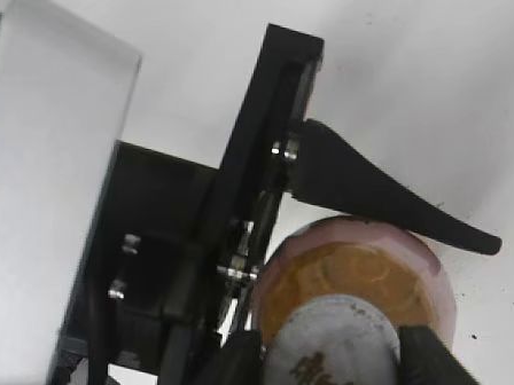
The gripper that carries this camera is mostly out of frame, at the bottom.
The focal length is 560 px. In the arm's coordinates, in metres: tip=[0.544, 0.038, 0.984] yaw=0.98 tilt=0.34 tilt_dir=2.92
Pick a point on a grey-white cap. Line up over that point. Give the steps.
Grey-white cap: pixel (332, 369)
Spot straight below the gripper: (332, 372)
Offset right in the picture ≈ 0.001 m
Offset up in the picture ≈ 0.003 m
Picture right, in the arm's axes = (cos(yaw), sin(yaw)) = (cos(0.98), sin(0.98)) = (0.557, 0.830)
Picture up, in the arm's axes = (-sin(yaw), cos(yaw)) = (-0.830, 0.557)
Move = offset right · picture right + offset up · picture up = 0.001 · (0.557, 0.830) + 0.003 · (-0.830, 0.557) = (-0.002, 0.003) m
New position = tip + move = (0.544, 0.038) + (-0.002, 0.003) = (0.542, 0.041) m
Length of the move = √((-0.002)² + 0.003²) = 0.004 m
Lined up to begin with (within 0.02 m)? 0.004 < 0.02, so yes
